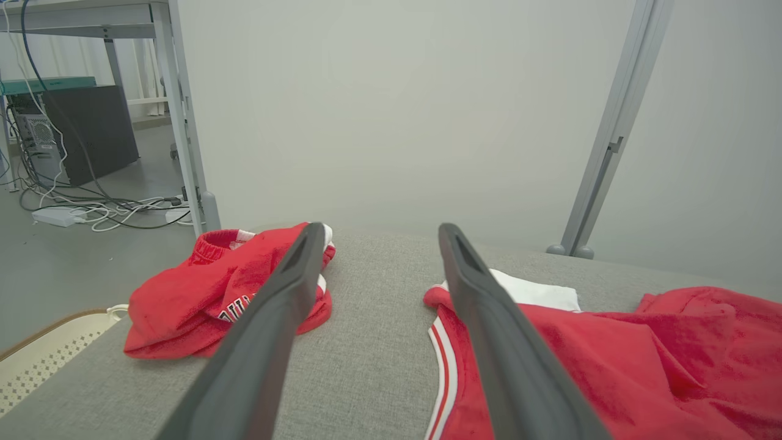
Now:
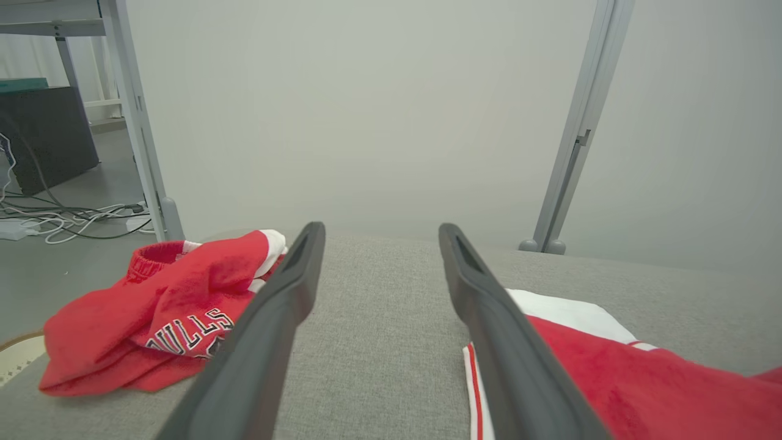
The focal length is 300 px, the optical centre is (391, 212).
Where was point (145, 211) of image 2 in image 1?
[183, 204]
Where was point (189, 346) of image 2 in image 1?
hidden
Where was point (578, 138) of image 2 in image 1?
[610, 145]
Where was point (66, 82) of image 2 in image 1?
[111, 81]
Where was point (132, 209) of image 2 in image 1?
[171, 202]
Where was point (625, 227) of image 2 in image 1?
[656, 236]
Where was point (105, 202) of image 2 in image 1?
[145, 195]
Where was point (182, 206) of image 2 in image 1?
[221, 200]
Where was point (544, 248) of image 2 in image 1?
[571, 253]
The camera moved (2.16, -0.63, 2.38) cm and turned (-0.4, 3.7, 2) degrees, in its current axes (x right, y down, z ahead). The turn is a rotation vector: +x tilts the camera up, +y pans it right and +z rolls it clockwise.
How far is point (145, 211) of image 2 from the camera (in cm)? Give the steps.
Match in image 1: (183, 204)
Lens distortion: small
Corrected for the turn = (183, 204) rotated by (0.4, -3.7, -2) degrees = (153, 209)
Disparity in x = 153 − 145 = 8 px, too small to triangulate
Depth ≈ 120.1 cm
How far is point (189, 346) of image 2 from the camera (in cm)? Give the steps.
Match in image 1: hidden, so can't triangulate
Depth ≈ 20.2 cm
